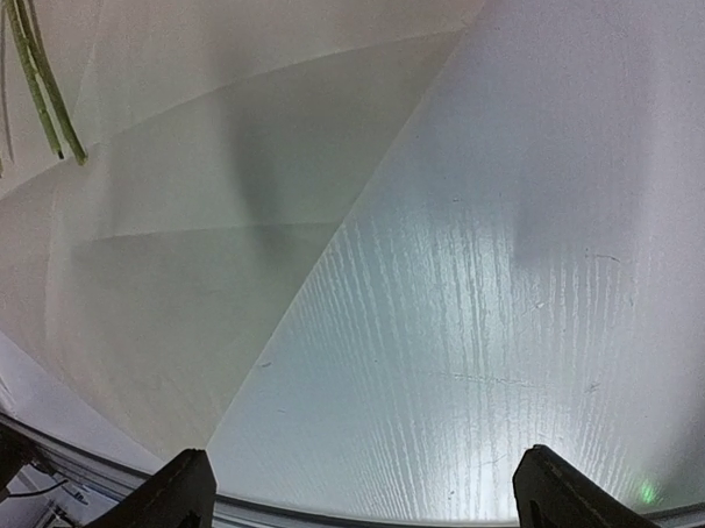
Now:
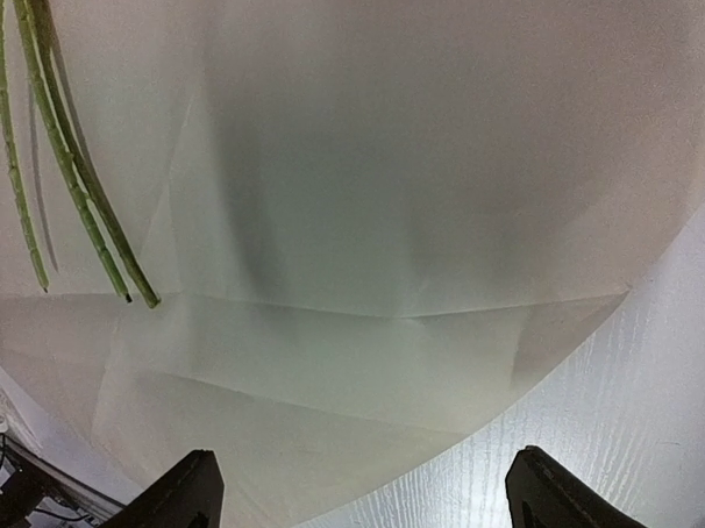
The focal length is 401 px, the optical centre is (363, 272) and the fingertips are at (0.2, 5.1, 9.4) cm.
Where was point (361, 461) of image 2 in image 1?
[254, 291]
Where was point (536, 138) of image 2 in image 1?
out of view
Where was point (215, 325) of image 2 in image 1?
[128, 162]
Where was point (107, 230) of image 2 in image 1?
[48, 96]
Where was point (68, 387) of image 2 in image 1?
[22, 293]
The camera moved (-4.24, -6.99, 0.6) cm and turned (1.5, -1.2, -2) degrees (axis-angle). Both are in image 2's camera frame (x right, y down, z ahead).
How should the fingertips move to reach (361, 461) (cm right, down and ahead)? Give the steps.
Match in image 1: (254, 291)
Lens distortion: too large to triangulate
Depth by eye ~ 16.9 cm
Right of the camera ~ -0.1 cm
Down from the camera ~ 8.6 cm
From the fingertips = (right, down, depth) - fingertips = (-0.1, 8.6, 16.9) - (0.2, 5.1, 9.4) = (-0.3, 3.5, 7.5) cm
Is that point where the fingertips would close? no
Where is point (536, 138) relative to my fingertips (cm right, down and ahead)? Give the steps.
Match in image 1: out of view, so can't triangulate
Depth by eye ~ 9.1 cm
Right of the camera ~ 4.4 cm
Down from the camera ~ -3.4 cm
From the fingertips = (right, down, depth) - fingertips = (4.4, -3.4, 9.1) - (0.2, 5.1, 9.4) = (4.2, -8.5, -0.3) cm
Is that point where the fingertips would close? no
